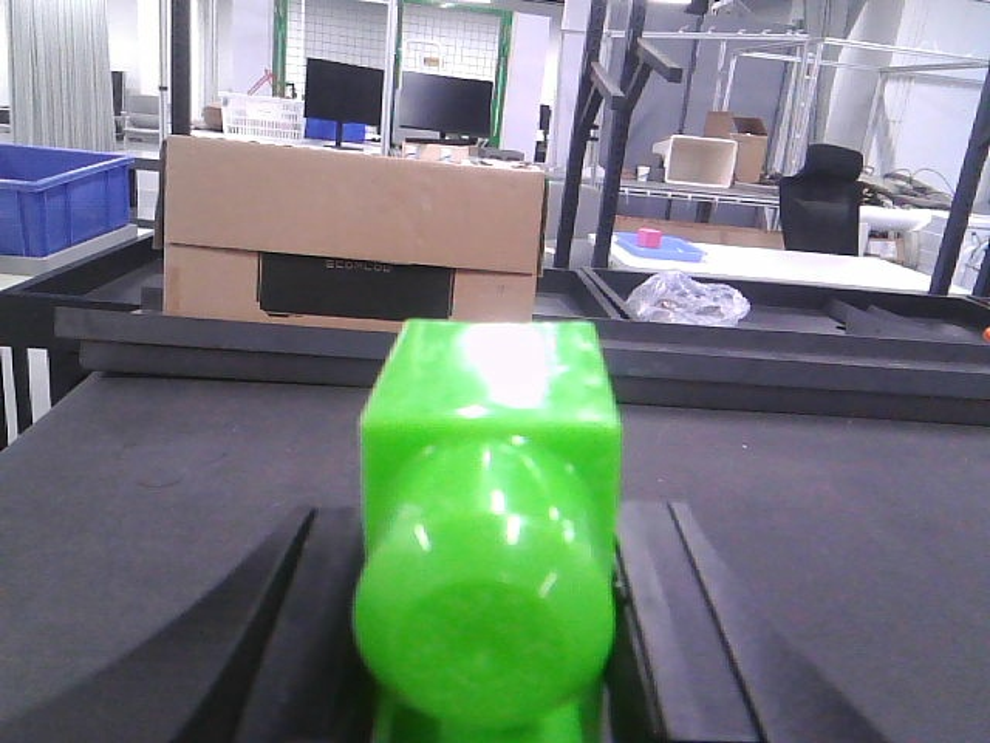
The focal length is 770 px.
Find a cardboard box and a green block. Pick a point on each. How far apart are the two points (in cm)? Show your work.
Cardboard box: pixel (353, 232), depth ~ 93.4 cm
Green block: pixel (488, 465), depth ~ 9.0 cm
Offset across the image ~ 20.9 cm
Depth offset = 93.4 - 9.0 = 84.4 cm
Distance = sqrt(offset across the image**2 + depth offset**2) = sqrt(20.9**2 + 84.4**2) = 86.9 cm
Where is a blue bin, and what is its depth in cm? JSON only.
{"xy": [59, 194], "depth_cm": 146.3}
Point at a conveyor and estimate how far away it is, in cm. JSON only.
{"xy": [836, 511], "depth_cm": 78.2}
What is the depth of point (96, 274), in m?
1.468
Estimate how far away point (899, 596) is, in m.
0.645
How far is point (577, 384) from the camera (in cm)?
10.2
